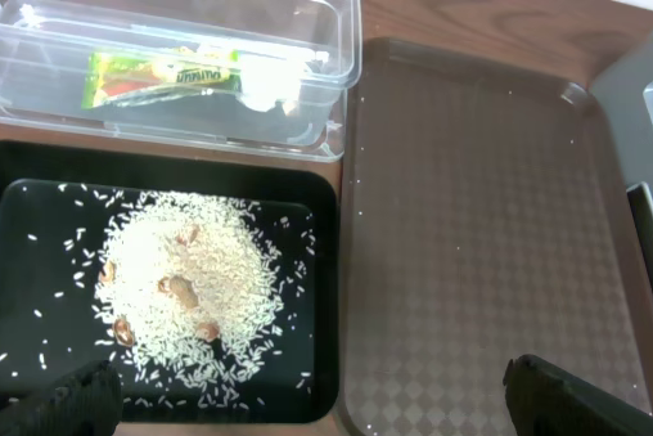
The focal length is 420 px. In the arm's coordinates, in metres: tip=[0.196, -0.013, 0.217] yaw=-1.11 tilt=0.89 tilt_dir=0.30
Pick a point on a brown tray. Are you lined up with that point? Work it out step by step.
Brown tray: at (494, 274)
Going straight down, the gripper lands at: (244, 405)
Gap right in the picture ≈ 0.215 m
Gap up in the picture ≈ 0.113 m
Picture right, in the arm's axes = (cos(yaw), sin(yaw)) = (cos(-1.11), sin(-1.11)) = (0.445, -0.896)
Picture up, in the arm's axes = (-sin(yaw), cos(yaw)) = (0.896, 0.445)
Move = gap right * picture right + gap up * picture up = 0.215 * (0.445, -0.896) + 0.113 * (0.896, 0.445) = (0.197, -0.142) m
Target = tip + move = (0.196, -0.013) + (0.197, -0.142) = (0.393, -0.155) m
Distance to move = sqrt(0.197^2 + (-0.142)^2) = 0.243 m
Lined up (within 0.02 m)? 0.243 >= 0.02, so no
